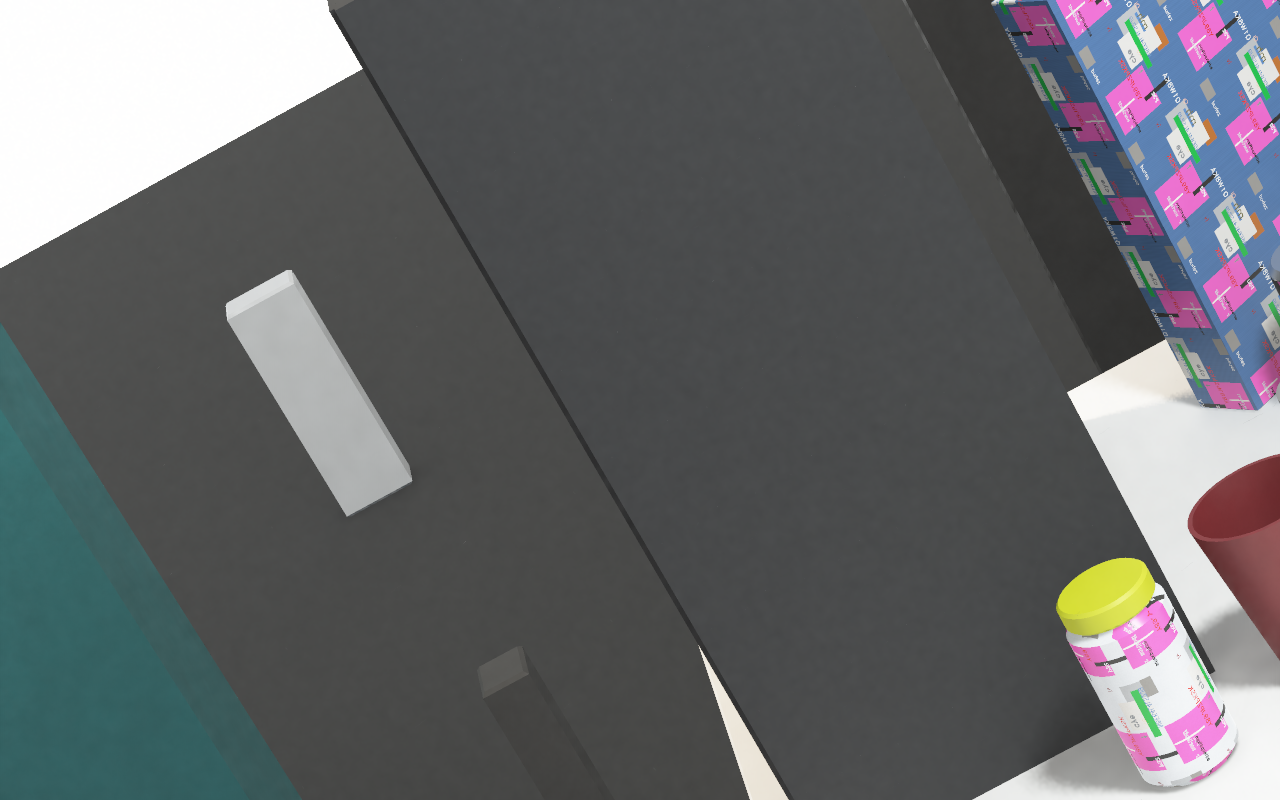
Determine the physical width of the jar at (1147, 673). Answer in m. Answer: Close to 0.06 meters.
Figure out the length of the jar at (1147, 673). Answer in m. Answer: Maybe 0.13 meters.
